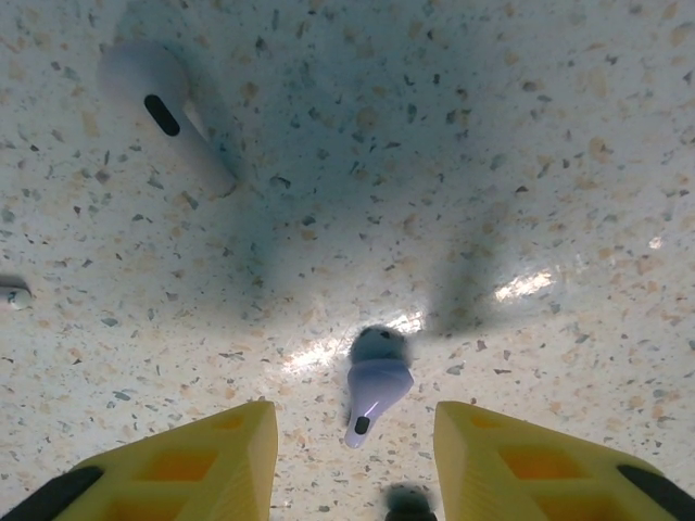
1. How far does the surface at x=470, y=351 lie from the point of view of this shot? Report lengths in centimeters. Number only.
10.8
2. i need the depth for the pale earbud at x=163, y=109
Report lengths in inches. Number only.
3.0
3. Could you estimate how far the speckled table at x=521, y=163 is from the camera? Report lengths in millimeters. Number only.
87
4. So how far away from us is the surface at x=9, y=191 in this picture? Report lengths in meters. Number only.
0.100
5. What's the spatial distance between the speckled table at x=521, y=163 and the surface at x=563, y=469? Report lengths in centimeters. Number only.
5.7
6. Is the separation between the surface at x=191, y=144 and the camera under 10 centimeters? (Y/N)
Y
